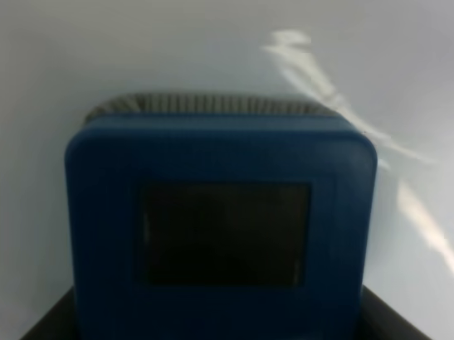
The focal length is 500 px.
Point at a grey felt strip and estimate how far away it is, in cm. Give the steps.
Pixel: (213, 104)
Edges: (92, 108), (318, 103)
Apparent span = √((318 - 92)² + (108 - 103)²) = 226 px
True span ≈ 4.9 cm
Depth = focal length × true span / apparent span = 500 × 4.9 / 226 = 10.8 cm
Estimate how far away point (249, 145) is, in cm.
9.0
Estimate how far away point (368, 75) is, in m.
0.110
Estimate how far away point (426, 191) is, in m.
0.119
